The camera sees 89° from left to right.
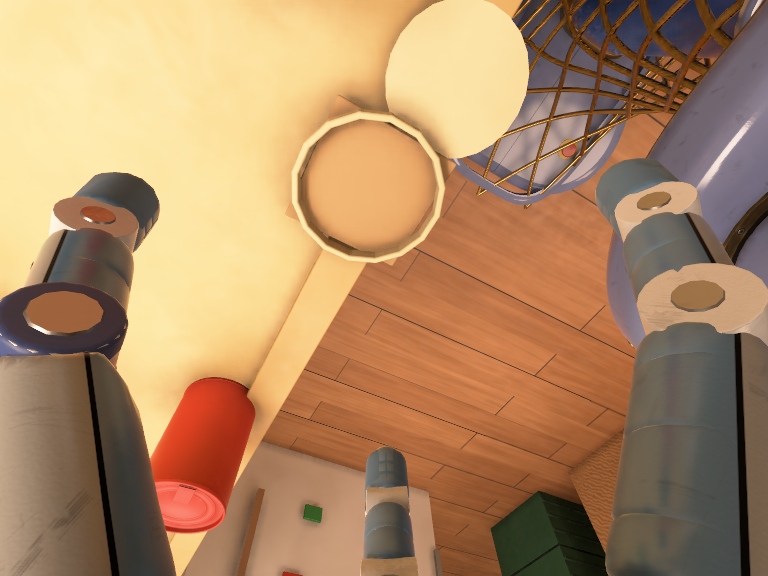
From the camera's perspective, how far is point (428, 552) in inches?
73.39

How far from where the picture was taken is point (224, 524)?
1.529 metres

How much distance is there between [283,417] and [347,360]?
458 mm

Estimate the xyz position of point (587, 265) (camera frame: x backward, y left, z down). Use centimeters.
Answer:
(-142.5, -73.8, -8.2)

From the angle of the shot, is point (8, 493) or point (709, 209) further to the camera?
point (709, 209)

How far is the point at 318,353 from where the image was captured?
160.7cm

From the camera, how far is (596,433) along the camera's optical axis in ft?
6.312

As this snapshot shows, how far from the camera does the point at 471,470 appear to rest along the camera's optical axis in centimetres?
205.3

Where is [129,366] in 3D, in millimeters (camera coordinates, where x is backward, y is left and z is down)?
(-412, 267, 82)

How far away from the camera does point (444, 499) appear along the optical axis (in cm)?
218.6

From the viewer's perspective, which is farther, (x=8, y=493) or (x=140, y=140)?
(x=140, y=140)

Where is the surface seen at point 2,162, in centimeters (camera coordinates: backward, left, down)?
(-30.2, 29.3, -9.6)

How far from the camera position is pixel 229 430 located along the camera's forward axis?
383mm

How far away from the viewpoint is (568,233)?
135.7 cm

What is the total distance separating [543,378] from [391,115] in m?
1.686

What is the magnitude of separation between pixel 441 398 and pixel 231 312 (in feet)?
4.982

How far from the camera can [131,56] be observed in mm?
268

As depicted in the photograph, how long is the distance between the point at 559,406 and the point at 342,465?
3.601 ft

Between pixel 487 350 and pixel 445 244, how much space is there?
0.530m

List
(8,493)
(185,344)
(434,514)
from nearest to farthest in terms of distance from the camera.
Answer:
(8,493) → (185,344) → (434,514)

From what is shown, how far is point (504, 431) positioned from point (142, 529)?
6.745ft

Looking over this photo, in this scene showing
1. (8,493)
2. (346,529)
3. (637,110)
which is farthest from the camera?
(346,529)

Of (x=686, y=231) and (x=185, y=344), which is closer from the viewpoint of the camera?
(x=686, y=231)
